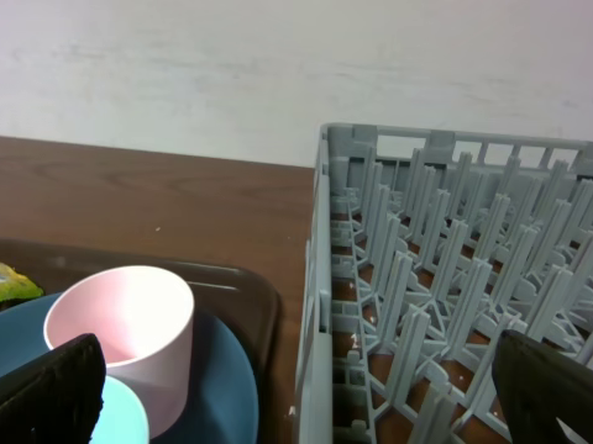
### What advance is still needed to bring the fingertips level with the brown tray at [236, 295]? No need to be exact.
22 centimetres

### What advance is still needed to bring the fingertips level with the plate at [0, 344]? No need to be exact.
12 centimetres

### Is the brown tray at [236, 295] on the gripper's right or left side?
Left

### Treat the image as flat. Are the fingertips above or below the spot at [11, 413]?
Above

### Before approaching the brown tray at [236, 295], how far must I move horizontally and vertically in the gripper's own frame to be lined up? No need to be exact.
Left by 5 centimetres and down by 14 centimetres

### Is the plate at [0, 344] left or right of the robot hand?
Left

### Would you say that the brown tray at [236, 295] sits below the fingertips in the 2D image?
No

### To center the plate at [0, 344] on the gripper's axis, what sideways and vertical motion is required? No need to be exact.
Left by 18 centimetres and down by 10 centimetres

